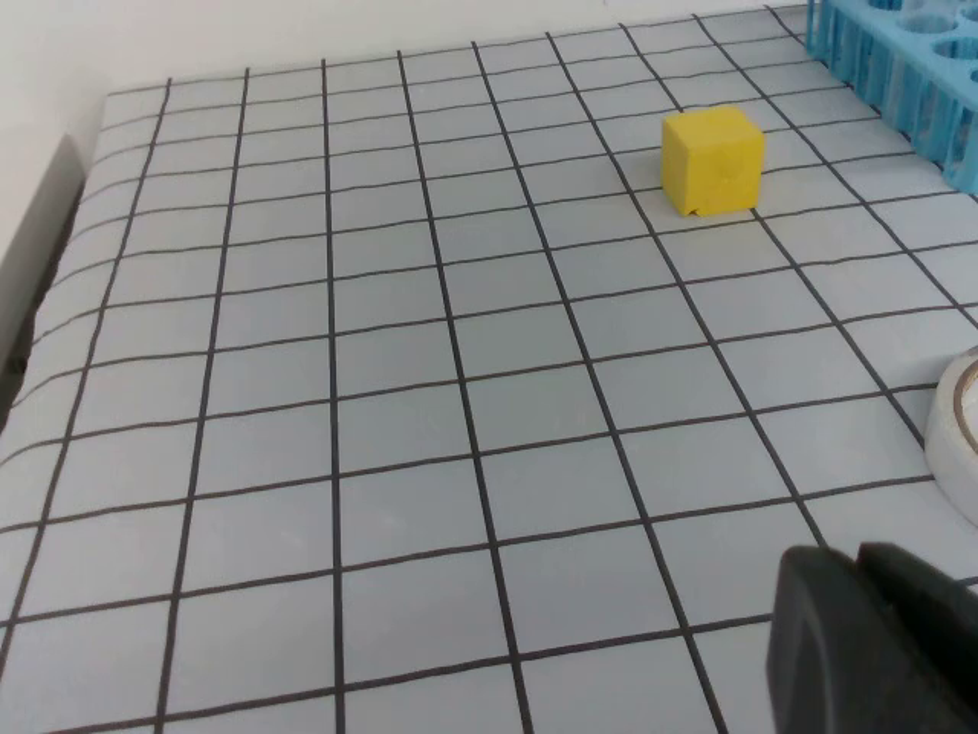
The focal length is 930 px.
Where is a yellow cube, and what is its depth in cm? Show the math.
Location: (711, 161)
Edges: (712, 107), (712, 214)
Size in pixels = 214 − 107 = 107 px
Real size ≈ 5.4 cm
Depth = focal length × real size / size in pixels = 930 × 5.4 / 107 = 46.9 cm
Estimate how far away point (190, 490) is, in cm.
33.6
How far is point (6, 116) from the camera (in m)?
0.641
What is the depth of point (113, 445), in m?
0.357
